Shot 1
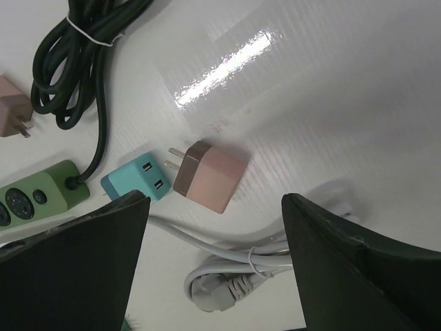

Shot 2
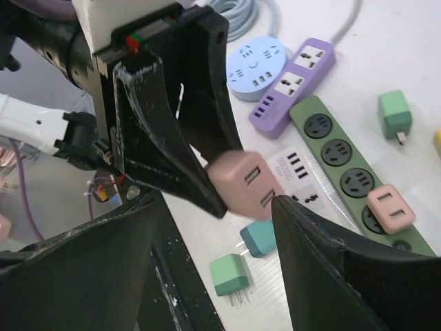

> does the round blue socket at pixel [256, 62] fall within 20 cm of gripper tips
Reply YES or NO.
NO.
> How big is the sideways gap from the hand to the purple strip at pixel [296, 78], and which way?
11.6 cm to the right.
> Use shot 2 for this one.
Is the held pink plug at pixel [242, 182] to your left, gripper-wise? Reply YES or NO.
NO.
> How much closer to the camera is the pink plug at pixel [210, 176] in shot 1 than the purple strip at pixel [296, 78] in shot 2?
19.8 cm.
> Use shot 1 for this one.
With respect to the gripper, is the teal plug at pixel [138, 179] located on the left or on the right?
Left.
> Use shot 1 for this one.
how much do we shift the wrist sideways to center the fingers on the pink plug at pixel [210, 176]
0.4 cm to the left.
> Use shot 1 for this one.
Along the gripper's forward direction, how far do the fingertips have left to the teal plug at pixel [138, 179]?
Approximately 4.9 cm.
